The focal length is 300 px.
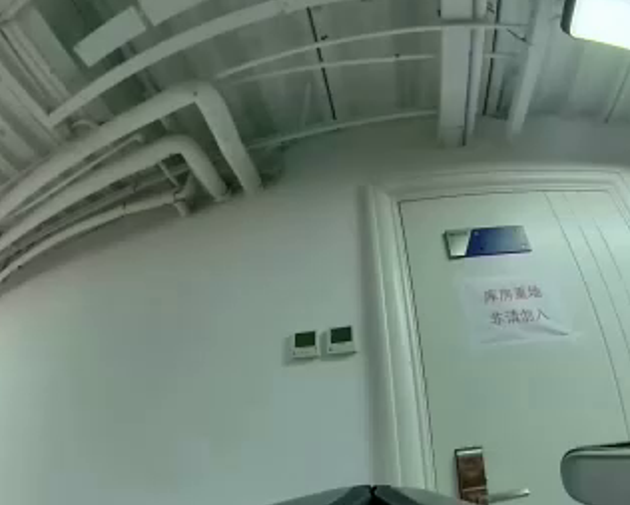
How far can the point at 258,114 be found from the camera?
5.151ft

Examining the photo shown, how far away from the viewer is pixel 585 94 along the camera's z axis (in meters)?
1.31

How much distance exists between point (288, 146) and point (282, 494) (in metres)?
1.56

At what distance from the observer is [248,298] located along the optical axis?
110.3 cm

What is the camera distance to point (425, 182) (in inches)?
48.02

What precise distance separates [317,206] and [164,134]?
0.74m

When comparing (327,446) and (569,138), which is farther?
(569,138)

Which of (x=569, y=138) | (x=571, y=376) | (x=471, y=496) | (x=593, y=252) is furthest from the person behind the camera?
(x=569, y=138)

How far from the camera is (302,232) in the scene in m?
1.23

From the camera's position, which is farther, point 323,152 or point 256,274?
point 323,152

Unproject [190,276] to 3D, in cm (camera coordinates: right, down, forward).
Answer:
(-52.1, 8.3, 125.9)

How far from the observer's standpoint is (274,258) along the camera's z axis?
118.5 centimetres

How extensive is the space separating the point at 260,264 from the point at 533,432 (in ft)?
3.58

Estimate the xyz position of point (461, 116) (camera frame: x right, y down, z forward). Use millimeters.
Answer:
(615, -634, 1256)

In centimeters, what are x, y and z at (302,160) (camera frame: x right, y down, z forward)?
(-6.8, -45.3, 154.3)

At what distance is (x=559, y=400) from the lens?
608mm

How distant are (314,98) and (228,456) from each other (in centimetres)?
156.4

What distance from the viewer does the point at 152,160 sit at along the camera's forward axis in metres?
1.30

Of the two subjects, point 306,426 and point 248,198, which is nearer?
point 306,426

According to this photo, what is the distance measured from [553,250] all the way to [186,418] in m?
1.42

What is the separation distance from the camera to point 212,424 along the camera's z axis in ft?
2.77

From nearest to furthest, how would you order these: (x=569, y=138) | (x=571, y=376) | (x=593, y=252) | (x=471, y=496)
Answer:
(x=471, y=496)
(x=571, y=376)
(x=593, y=252)
(x=569, y=138)

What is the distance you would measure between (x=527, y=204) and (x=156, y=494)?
1.73m
